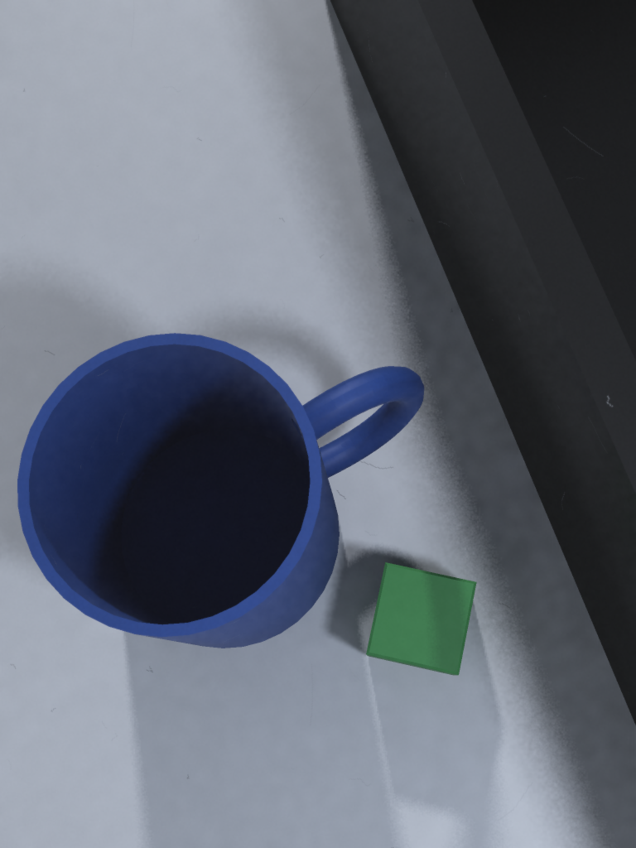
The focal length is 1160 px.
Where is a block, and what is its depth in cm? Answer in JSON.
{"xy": [421, 619], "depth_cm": 36.0}
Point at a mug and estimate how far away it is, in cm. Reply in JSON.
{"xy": [195, 487], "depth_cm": 39.9}
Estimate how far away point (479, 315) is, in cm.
38.1
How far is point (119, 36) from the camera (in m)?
0.44
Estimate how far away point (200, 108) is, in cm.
43.4
